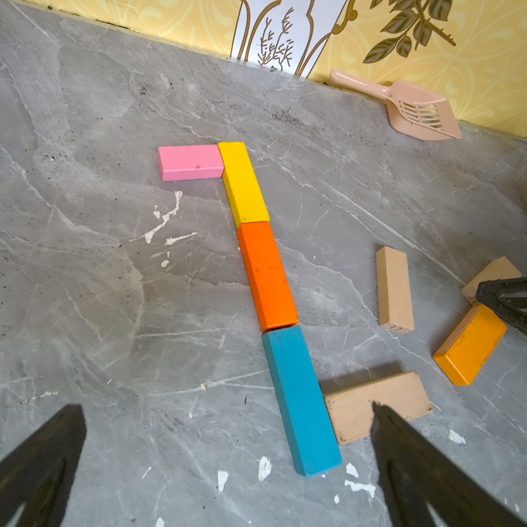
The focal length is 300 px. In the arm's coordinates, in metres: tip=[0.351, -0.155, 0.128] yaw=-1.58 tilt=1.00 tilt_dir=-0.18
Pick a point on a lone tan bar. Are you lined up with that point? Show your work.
Lone tan bar: pixel (392, 289)
Spot straight below the gripper: (178, 426)
Gap right in the image ≈ 0.189 m
Gap up in the image ≈ 0.104 m
Image right, in the arm's axes = (cos(yaw), sin(yaw)) = (cos(-1.58), sin(-1.58)) = (-0.009, -1.000)
Image up, in the arm's axes = (-sin(yaw), cos(yaw)) = (1.000, -0.009)
Move = gap right * image right + gap up * image up = 0.189 * (-0.009, -1.000) + 0.104 * (1.000, -0.009) = (0.102, -0.190) m
Goal = tip + move = (0.351, -0.155) + (0.102, -0.190) = (0.453, -0.345) m
Length of the move = sqrt(0.102^2 + (-0.190)^2) = 0.216 m
Lined up (within 0.02 m)? 0.216 >= 0.02, so no
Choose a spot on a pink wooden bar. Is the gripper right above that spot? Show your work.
Pink wooden bar: pixel (191, 161)
Spot straight below the gripper: (178, 426)
Gap right in the image ≈ -0.004 m
Gap up in the image ≈ 0.208 m
Image right, in the arm's axes = (cos(yaw), sin(yaw)) = (cos(-1.58), sin(-1.58)) = (-0.009, -1.000)
Image up, in the arm's axes = (-sin(yaw), cos(yaw)) = (1.000, -0.009)
Move = gap right * image right + gap up * image up = -0.004 * (-0.009, -1.000) + 0.208 * (1.000, -0.009) = (0.208, 0.002) m
Goal = tip + move = (0.351, -0.155) + (0.208, 0.002) = (0.559, -0.153) m
Length of the move = sqrt(0.208^2 + 0.002^2) = 0.208 m
Lined up (within 0.02 m)? 0.208 >= 0.02, so no
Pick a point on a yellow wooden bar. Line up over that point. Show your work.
Yellow wooden bar: pixel (243, 183)
Spot straight below the gripper: (178, 426)
Gap right in the image ≈ 0.048 m
Gap up in the image ≈ 0.193 m
Image right, in the arm's axes = (cos(yaw), sin(yaw)) = (cos(-1.58), sin(-1.58)) = (-0.009, -1.000)
Image up, in the arm's axes = (-sin(yaw), cos(yaw)) = (1.000, -0.009)
Move = gap right * image right + gap up * image up = 0.048 * (-0.009, -1.000) + 0.193 * (1.000, -0.009) = (0.193, -0.050) m
Goal = tip + move = (0.351, -0.155) + (0.193, -0.050) = (0.544, -0.205) m
Length of the move = sqrt(0.193^2 + (-0.050)^2) = 0.199 m
Already lined up (within 0.02 m)? 0.199 >= 0.02, so no
